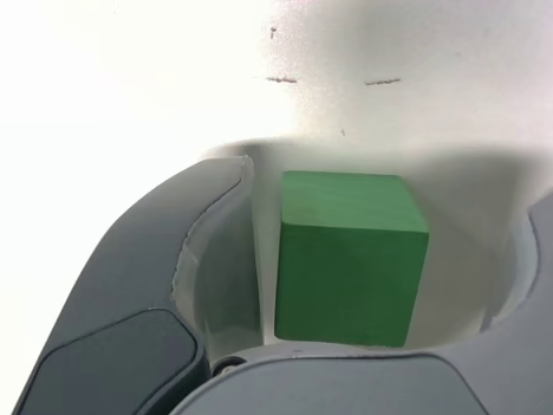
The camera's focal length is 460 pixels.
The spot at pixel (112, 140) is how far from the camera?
15.1 cm
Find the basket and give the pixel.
no basket in view
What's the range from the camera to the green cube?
11.9 cm
